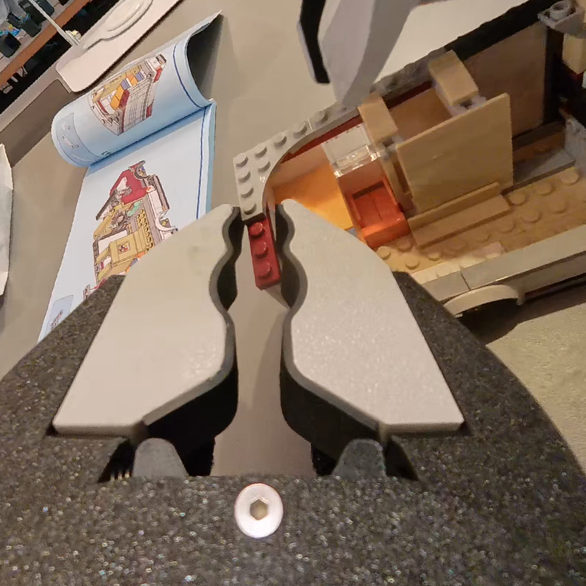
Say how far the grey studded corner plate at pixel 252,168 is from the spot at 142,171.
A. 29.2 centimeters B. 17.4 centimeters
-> B
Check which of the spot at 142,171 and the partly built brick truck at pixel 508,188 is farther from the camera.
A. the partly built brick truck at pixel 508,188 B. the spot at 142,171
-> B
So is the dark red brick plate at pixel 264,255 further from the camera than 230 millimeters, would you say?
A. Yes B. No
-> B
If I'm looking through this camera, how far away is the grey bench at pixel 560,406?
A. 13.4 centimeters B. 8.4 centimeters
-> A
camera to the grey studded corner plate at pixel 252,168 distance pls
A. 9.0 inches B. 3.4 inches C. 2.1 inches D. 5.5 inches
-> D
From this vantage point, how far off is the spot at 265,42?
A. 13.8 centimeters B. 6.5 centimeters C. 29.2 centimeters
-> C
